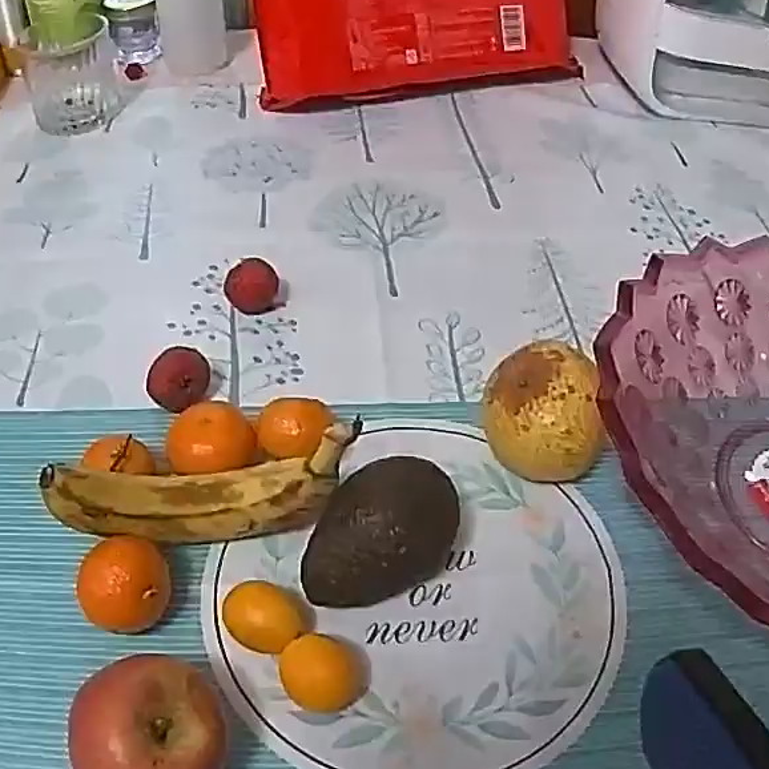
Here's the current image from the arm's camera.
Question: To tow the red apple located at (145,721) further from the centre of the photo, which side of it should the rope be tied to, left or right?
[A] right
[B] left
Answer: [B] left

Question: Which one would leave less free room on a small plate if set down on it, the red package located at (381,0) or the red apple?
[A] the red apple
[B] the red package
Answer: [B] the red package

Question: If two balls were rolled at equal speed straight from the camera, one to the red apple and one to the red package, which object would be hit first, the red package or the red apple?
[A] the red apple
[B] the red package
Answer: [A] the red apple

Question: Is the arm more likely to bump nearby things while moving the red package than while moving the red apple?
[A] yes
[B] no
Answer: [A] yes

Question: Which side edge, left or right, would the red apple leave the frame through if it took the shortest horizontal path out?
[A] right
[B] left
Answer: [B] left

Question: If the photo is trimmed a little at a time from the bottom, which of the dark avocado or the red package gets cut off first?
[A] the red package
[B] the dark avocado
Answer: [B] the dark avocado

